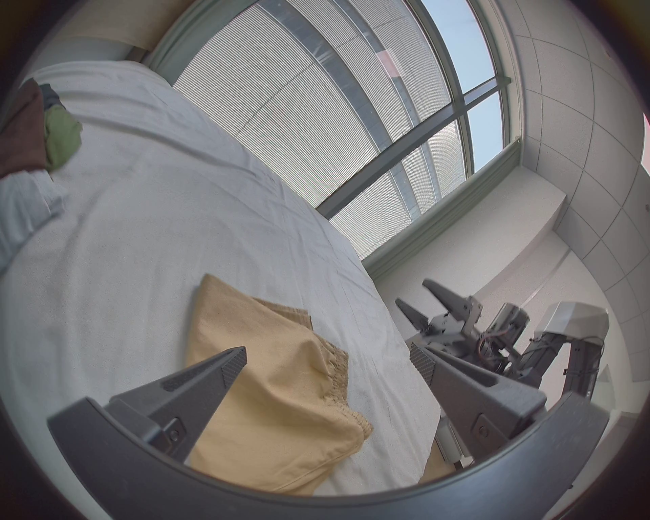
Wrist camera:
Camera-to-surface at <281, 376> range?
16.7cm.
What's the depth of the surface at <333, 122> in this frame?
97.9cm.
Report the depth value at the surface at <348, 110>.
94.2cm.
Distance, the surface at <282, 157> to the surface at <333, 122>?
41.9cm.
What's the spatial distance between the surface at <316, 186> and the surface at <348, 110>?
59.2cm.
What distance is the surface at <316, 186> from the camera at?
128.1cm.
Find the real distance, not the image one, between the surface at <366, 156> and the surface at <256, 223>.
118.3cm.
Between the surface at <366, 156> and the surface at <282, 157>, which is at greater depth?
The surface at <366, 156>.
